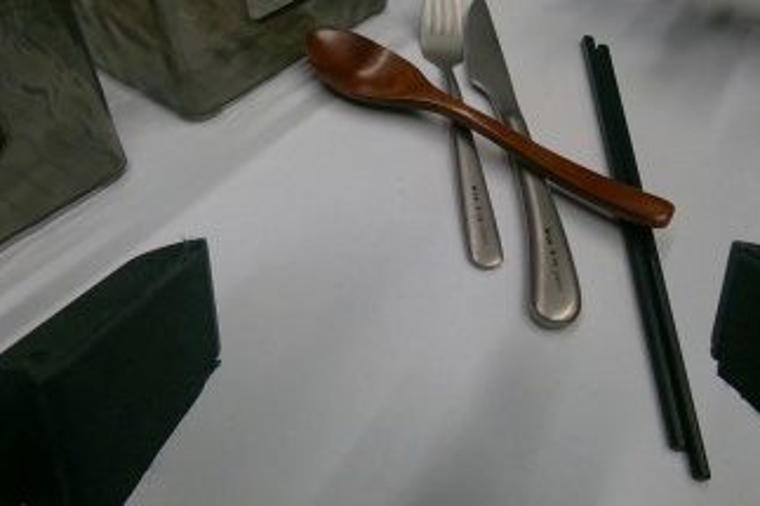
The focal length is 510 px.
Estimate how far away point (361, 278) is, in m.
0.18
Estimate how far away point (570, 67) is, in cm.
29.0
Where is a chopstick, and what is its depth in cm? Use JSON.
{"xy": [641, 248], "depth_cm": 19.9}
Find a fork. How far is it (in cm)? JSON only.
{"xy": [441, 34], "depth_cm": 28.8}
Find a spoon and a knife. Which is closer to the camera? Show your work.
Spoon: pixel (372, 76), depth ≈ 23.8 cm
Knife: pixel (556, 293), depth ≈ 17.8 cm
Depths: 17.8 < 23.8
Closer: knife
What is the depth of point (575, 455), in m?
0.15
